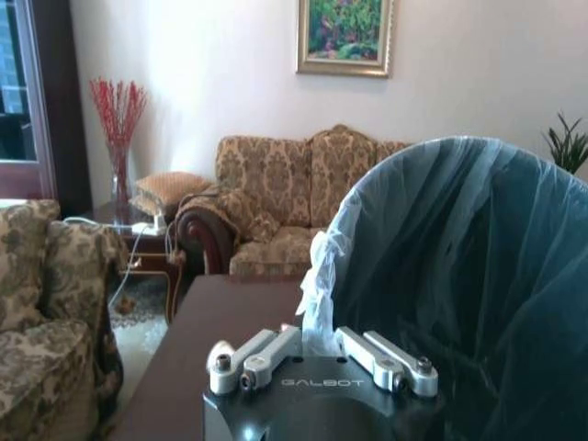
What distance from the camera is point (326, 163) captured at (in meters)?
2.38

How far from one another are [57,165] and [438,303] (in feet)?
8.95

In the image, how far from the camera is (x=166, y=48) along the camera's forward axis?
95.78 inches

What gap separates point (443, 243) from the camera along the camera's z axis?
0.24 metres

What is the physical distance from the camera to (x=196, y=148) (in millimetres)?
2574

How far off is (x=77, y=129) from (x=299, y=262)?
6.657 ft

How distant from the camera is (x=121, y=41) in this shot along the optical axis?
2.41m

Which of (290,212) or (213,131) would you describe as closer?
(290,212)

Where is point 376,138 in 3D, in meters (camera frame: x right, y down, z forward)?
(0.707, -0.562, 2.653)

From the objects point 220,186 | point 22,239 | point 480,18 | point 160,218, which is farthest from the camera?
point 480,18

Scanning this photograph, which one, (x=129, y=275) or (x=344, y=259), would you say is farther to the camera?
(x=129, y=275)

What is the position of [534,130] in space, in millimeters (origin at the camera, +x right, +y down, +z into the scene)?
(2190, -638, 2728)

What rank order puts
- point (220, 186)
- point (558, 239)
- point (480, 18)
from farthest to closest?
point (480, 18)
point (220, 186)
point (558, 239)

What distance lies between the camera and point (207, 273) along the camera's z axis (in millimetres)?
1846

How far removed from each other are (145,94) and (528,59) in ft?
10.92

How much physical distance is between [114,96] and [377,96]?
2150 millimetres

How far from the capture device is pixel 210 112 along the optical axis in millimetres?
2535

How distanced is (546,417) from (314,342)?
0.20m

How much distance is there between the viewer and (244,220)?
1.96m

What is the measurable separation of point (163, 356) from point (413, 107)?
249.2 centimetres

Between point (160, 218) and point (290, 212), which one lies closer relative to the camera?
point (160, 218)

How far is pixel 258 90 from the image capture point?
2530 mm

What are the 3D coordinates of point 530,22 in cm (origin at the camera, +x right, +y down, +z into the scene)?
(202.9, -129.8, 257.3)
